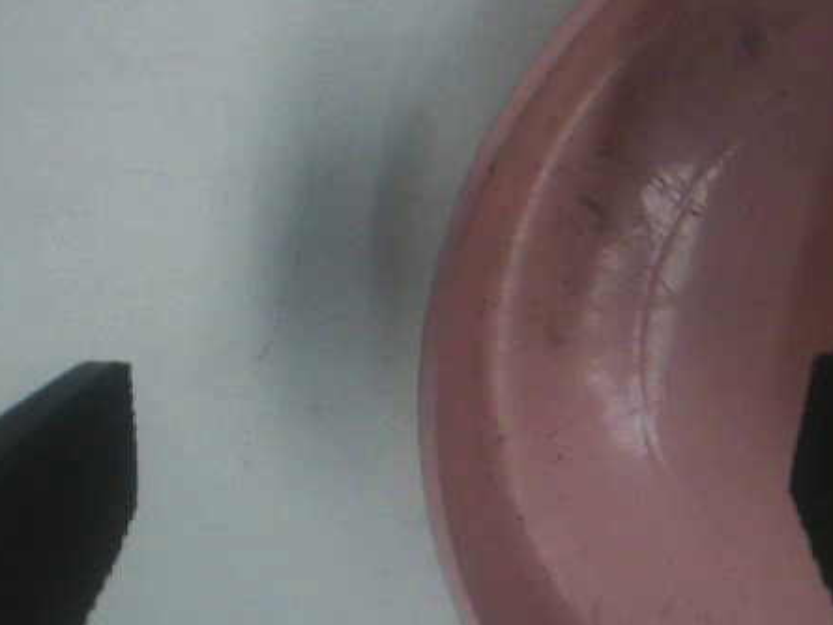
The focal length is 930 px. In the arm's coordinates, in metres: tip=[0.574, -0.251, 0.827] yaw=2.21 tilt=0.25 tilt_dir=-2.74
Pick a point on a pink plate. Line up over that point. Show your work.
Pink plate: at (719, 178)
Where the gripper would land: (450, 338)
Error right in the image ≈ 0.051 m
Error up in the image ≈ 0.027 m
Image right, in the arm's axes = (cos(yaw), sin(yaw)) = (cos(2.21), sin(2.21)) = (-0.597, 0.803)
Image up, in the arm's axes = (-sin(yaw), cos(yaw)) = (-0.803, -0.597)
Move = error right · image right + error up · image up = 0.051 · (-0.597, 0.803) + 0.027 · (-0.803, -0.597) = (-0.052, 0.025) m
New position = tip + move = (0.574, -0.251) + (-0.052, 0.025) = (0.522, -0.226) m
Distance to move = √((-0.052)² + 0.025²) = 0.058 m
Lined up before the move (within 0.02 m)? 0.058 ≥ 0.02, so no
